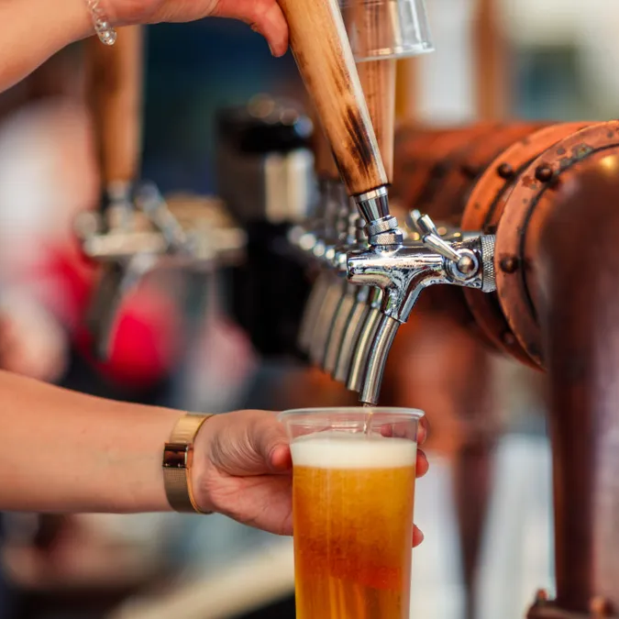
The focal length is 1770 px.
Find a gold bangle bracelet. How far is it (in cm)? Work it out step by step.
Location: (182, 463)
Opposite edges: (177, 511), (186, 414)
Apparent size = √((186 − 177)² + (511 − 414)²) = 97 px
True size ≈ 7.4 cm
Distance = focal length × true size ÷ apparent size = 1770 × 7.4 ÷ 97 = 135.0 cm
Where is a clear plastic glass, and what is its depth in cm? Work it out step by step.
Location: (352, 509)
Opposite edges: (352, 407), (352, 617)
Apparent size = 617 − 407 = 210 px
True size ≈ 13.0 cm
Distance = focal length × true size ÷ apparent size = 1770 × 13.0 ÷ 210 = 109.6 cm
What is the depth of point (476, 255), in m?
1.118
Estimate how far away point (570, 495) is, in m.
0.965
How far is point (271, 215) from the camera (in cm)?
176.5
